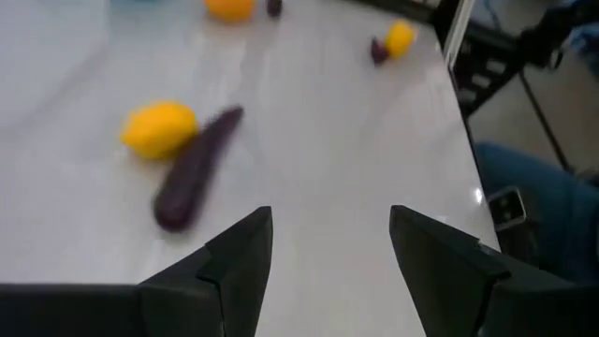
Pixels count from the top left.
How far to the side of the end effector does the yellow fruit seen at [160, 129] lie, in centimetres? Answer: It's 13.7 cm left.
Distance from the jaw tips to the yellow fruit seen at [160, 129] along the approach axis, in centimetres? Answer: Looks like 17.0 cm.
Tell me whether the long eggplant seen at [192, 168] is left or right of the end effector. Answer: Left for the long eggplant seen at [192, 168].
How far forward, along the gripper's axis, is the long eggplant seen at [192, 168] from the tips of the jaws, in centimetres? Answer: It's 15.1 cm.
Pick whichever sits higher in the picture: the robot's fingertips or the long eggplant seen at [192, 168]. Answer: In the picture, the long eggplant seen at [192, 168] appears higher than the robot's fingertips.
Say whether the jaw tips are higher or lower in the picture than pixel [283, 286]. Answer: The jaw tips are higher in the picture.
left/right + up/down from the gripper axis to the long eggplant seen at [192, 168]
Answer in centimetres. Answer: It's 10.6 cm left and 3.3 cm down in the gripper's frame.
